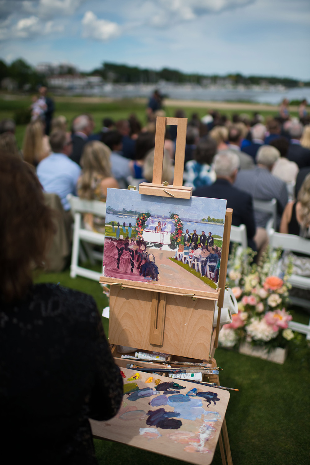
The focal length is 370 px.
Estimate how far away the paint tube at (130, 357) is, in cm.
175.9
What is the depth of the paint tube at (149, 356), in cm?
177.9
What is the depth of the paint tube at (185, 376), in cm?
164.1
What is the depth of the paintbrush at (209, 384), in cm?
156.7
